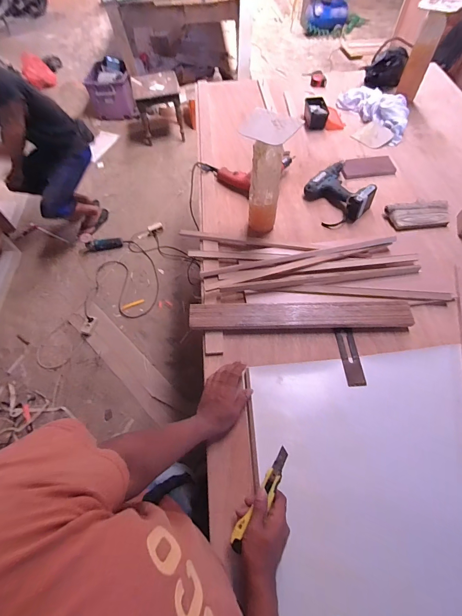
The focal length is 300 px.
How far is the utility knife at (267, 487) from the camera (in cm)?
54.7
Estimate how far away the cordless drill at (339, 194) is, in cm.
98.2
